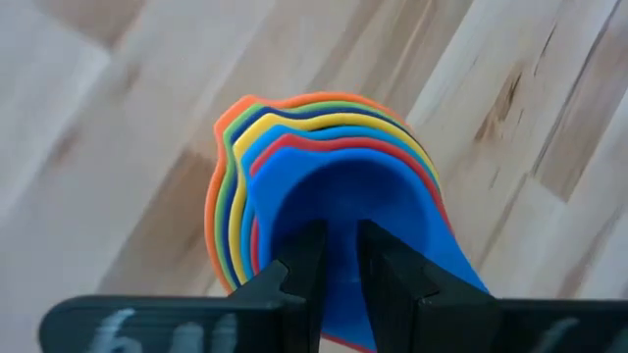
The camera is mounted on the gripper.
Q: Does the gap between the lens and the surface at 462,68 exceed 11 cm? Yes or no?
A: Yes.
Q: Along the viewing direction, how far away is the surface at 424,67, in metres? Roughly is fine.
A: 0.16 m.
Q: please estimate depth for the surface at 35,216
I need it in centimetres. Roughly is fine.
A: 13 cm.
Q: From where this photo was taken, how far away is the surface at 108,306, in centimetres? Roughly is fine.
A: 4 cm.
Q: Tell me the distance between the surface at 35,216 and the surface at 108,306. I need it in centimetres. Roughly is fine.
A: 13 cm.
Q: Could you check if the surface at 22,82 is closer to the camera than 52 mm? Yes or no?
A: No.
